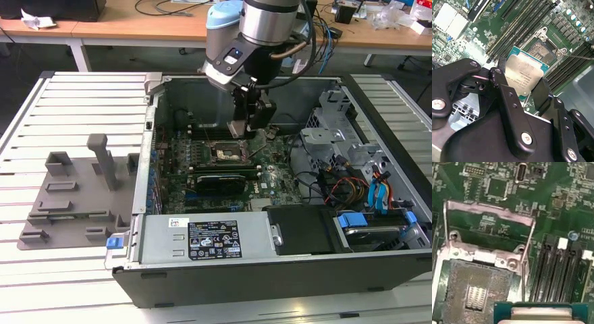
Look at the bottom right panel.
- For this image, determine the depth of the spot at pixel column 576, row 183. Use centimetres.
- 26.2 cm
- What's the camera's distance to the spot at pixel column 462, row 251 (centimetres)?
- 26.3 cm
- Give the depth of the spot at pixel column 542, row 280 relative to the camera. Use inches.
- 10.6 in
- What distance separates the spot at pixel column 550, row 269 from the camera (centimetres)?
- 26.6 cm
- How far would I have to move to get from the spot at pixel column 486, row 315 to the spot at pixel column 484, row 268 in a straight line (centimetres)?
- 4.0 cm
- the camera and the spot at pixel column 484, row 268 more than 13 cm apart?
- yes
